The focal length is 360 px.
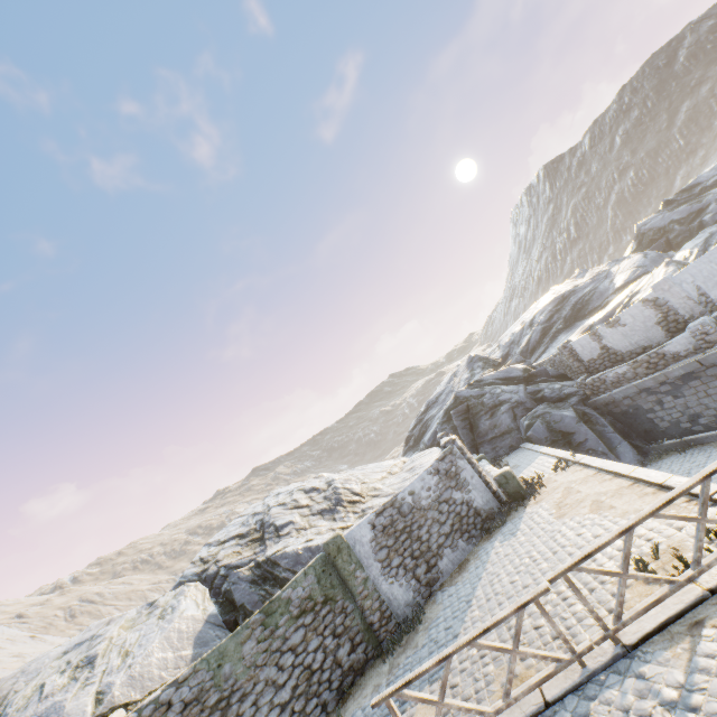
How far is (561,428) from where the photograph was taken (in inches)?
750

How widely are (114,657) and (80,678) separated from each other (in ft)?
2.84

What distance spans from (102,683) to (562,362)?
79.5 ft

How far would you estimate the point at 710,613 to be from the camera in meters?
4.93

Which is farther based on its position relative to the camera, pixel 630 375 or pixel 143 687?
pixel 630 375

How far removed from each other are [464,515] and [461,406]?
11.8 metres

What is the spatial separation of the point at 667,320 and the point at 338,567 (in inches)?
664

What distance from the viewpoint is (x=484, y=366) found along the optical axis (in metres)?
30.9

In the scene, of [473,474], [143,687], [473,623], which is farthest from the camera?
[473,474]

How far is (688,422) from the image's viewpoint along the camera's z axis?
15.6 meters

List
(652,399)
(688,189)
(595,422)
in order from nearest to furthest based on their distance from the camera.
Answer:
(652,399), (595,422), (688,189)

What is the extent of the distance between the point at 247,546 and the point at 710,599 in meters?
17.6

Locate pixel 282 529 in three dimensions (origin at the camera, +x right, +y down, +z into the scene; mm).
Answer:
(-3708, 8377, 17578)

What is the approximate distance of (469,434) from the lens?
2341cm

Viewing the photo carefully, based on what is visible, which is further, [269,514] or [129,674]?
[269,514]

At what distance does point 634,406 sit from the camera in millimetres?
17516

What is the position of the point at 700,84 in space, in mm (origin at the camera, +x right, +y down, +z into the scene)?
(73392, -58737, 76875)

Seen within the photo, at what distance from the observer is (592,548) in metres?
5.64

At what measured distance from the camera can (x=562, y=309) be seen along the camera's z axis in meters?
30.5

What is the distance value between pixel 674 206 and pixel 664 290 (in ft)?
81.0

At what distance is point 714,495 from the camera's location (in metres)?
6.67

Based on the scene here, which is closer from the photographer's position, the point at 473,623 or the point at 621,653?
the point at 621,653

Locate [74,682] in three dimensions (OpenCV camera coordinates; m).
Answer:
(-8.01, 9.15, 10.11)
